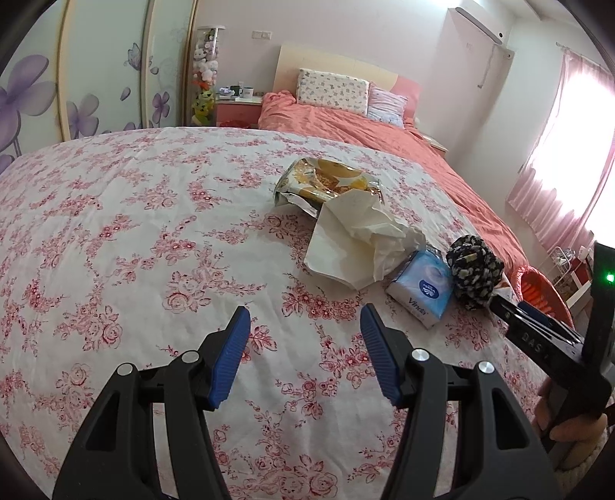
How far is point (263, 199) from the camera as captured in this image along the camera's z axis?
0.25m

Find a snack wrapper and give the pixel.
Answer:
(331, 181)

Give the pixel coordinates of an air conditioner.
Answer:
[482, 20]

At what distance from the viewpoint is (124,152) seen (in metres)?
0.28

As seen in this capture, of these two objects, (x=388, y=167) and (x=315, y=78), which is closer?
(x=388, y=167)

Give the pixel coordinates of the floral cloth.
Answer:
(115, 231)

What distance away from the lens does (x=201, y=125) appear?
1.92m

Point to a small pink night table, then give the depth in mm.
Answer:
(236,110), 1727 mm

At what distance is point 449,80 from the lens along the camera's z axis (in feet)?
6.16

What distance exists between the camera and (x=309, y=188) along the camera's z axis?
8.71 inches

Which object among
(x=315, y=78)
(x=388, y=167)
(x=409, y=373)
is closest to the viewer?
(x=409, y=373)

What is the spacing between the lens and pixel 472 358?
16.3 cm

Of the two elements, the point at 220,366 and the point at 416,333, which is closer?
the point at 220,366

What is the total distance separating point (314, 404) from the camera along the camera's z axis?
0.12 metres

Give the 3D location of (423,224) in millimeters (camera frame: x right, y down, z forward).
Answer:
(161, -36, 297)

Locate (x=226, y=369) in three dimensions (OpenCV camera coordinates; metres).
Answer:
(-0.030, 0.045, 0.079)

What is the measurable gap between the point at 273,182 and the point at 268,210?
58 mm

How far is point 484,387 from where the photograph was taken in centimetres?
5.1

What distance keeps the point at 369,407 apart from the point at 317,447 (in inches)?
1.71

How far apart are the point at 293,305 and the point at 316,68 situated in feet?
7.72

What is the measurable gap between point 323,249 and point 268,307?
0.06 meters
